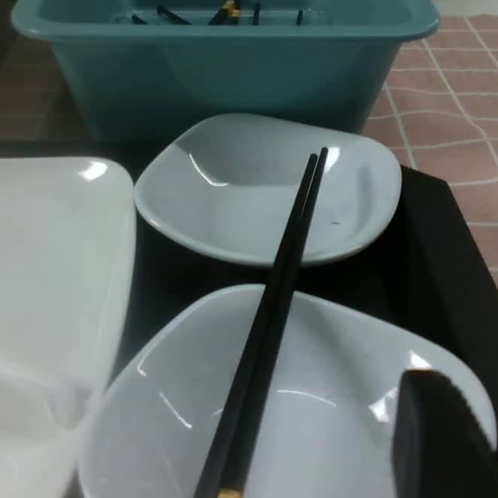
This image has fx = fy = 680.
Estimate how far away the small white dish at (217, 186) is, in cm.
36.3
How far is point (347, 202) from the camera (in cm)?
37.1
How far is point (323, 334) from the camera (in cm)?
29.1
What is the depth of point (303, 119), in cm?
41.4
